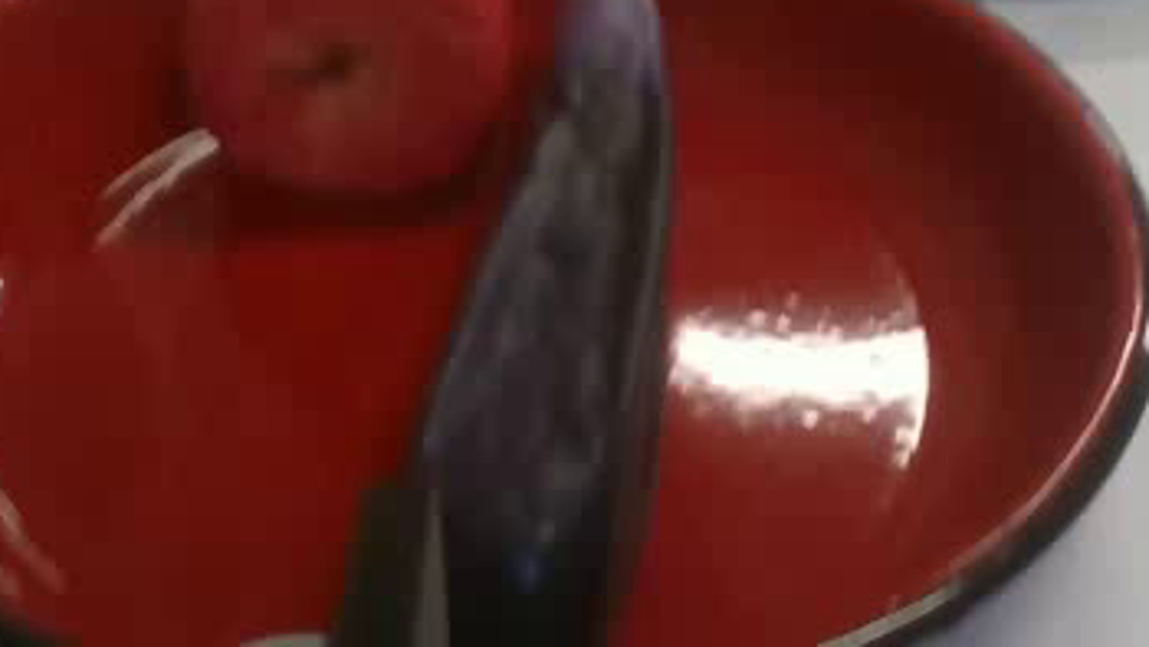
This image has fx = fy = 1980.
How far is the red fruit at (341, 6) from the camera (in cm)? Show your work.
Actual span ≈ 6.2 cm
Edge pixels: (188, 6), (510, 6)
Span in the image = 510 − 188 = 322 px
Depth = focal length × actual span ÷ span in the image = 1980 × 6.2 ÷ 322 = 38.1 cm
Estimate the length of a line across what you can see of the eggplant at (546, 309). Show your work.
Actual span ≈ 3.3 cm
Edge pixels: (467, 301), (663, 321)
Span in the image = √((663 − 467)² + (321 − 301)²) = 197 px
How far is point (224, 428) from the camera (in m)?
0.35
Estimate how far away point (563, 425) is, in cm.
30.0
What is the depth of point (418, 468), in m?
0.30
